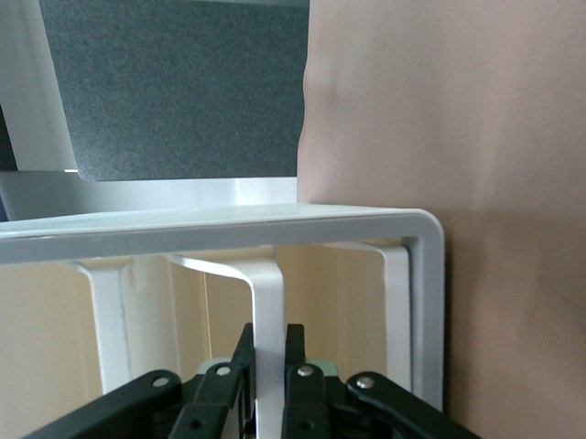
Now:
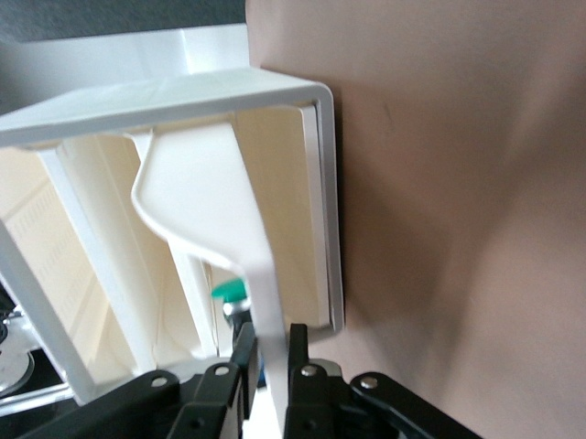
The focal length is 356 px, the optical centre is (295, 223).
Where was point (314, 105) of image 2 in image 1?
[405, 245]
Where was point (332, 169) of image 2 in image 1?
[432, 359]
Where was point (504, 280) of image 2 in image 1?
out of view
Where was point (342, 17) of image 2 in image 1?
[462, 110]
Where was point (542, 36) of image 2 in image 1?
out of view
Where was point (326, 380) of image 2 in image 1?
on the gripper
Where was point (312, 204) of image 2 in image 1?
hidden
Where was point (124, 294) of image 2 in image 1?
out of view
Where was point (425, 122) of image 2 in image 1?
out of view
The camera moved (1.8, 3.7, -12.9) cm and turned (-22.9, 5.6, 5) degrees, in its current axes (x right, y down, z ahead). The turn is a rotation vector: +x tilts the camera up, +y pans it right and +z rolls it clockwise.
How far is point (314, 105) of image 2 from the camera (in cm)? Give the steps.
Match in image 1: (405, 245)
Lens distortion: small
Without the rotation = (405, 245) rotated by (22.9, -5.6, -5) degrees = (368, 90)
Disparity in x = 368 - 314 = 54 px
Pixels from centre = 368 - 295 = 73 px
Depth = (focal length * move right - pixels from centre * move ahead) / disparity = (356 * 1.8 - 73 * (-12.9)) / 54 = (640.8 - (-941.7)) / 54 = 1582.5 / 54 = 29.3 cm
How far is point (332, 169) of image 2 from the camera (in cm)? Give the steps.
Match in image 1: (432, 359)
Lens distortion: small
Without the rotation = (432, 359) rotated by (22.9, -5.6, -5) degrees = (391, 199)
Disparity in x = 391 - 332 = 59 px
Pixels from centre = 391 - 295 = 96 px
Depth = (focal length * move right - pixels from centre * move ahead) / disparity = (356 * 1.8 - 96 * (-12.9)) / 59 = (640.8 - (-1238.4)) / 59 = 1879.2 / 59 = 31.9 cm
